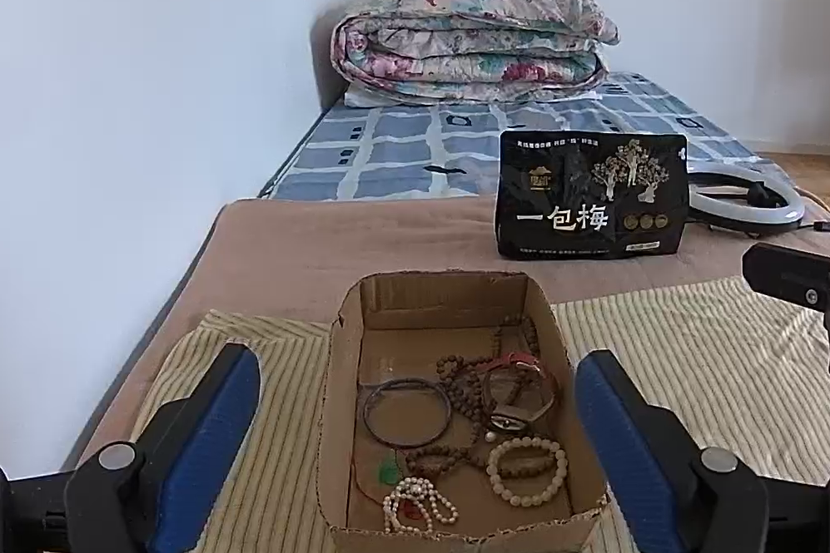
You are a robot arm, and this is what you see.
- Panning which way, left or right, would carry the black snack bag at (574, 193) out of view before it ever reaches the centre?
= left
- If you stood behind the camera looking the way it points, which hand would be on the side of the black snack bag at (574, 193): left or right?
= right
